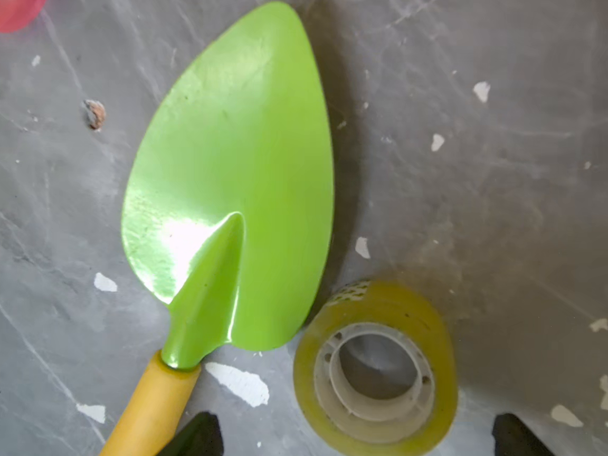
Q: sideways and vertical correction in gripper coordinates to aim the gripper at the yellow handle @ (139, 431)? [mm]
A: left 72 / down 24
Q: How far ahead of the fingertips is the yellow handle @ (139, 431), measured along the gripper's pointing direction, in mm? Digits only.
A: 17
